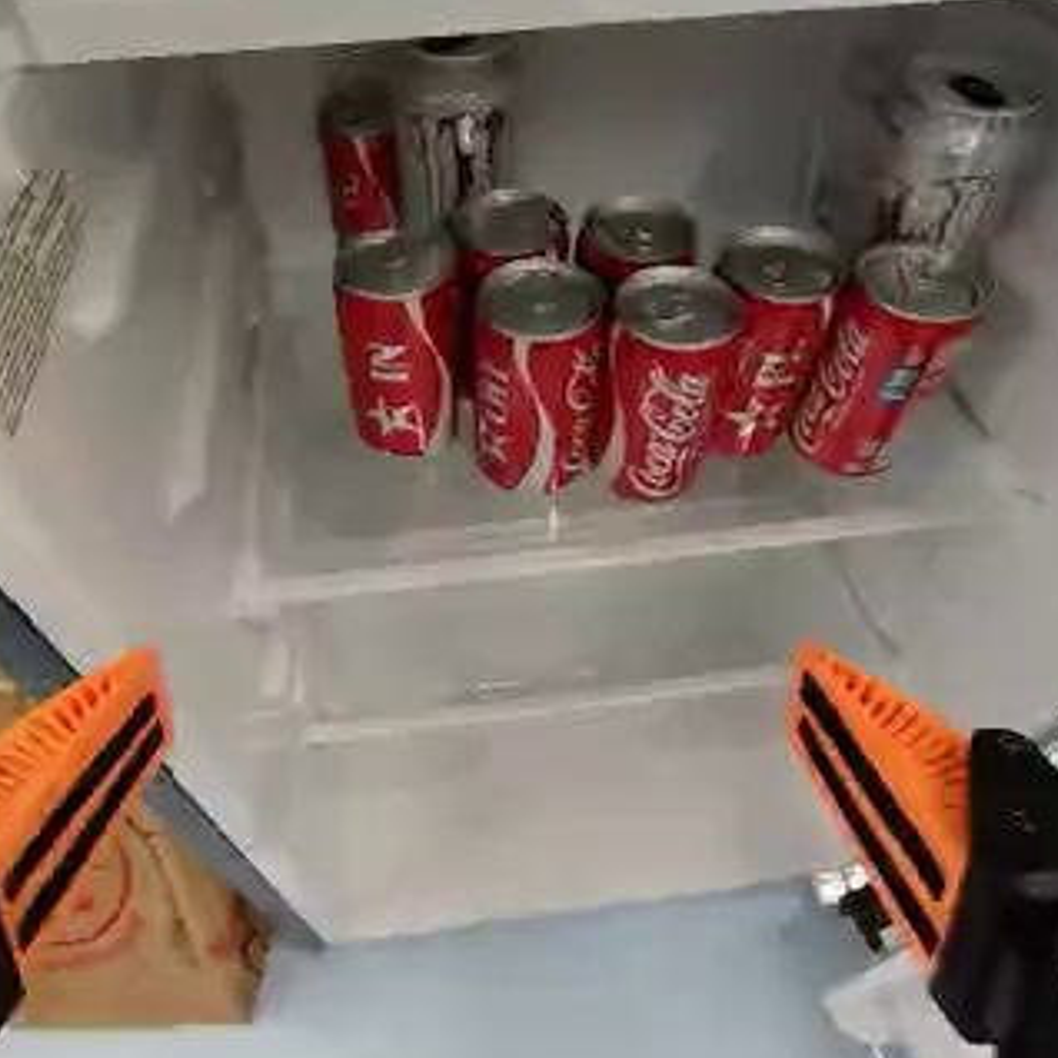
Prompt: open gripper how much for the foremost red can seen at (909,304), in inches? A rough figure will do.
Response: About 2 inches, judging by the image.

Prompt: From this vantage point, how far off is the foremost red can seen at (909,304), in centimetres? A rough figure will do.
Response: I'd estimate 33 centimetres.

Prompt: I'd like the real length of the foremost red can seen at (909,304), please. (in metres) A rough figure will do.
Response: Probably 0.11 metres.

